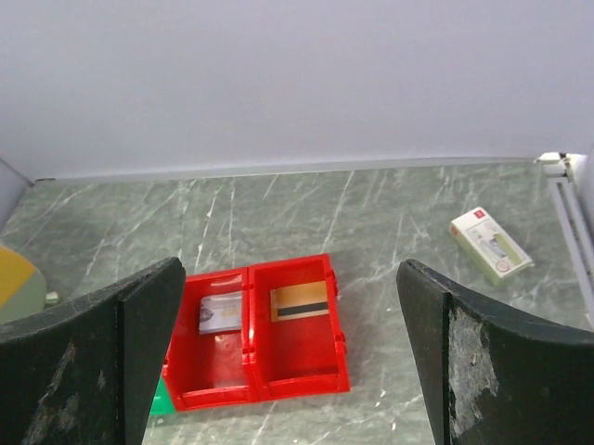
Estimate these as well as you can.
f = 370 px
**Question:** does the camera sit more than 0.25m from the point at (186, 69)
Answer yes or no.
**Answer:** Yes

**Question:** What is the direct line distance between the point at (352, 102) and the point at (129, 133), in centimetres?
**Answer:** 43.8cm

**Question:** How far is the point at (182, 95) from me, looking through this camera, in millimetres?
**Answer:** 617mm

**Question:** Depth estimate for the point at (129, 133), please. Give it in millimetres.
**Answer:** 712mm

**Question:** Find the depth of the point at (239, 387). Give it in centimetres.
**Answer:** 48.2cm

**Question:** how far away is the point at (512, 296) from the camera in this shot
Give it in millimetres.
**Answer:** 517mm

